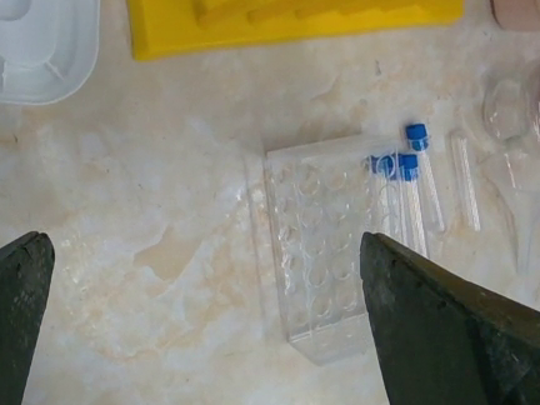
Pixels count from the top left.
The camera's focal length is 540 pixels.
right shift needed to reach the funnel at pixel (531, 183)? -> Yes
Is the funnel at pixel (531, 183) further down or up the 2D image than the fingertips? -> Up
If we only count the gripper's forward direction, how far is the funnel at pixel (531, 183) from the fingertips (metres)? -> 0.195 metres
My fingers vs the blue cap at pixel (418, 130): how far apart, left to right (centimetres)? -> Right by 14.9 centimetres
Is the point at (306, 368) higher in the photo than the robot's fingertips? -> No
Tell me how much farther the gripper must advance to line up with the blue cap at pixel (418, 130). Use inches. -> 7.3 inches
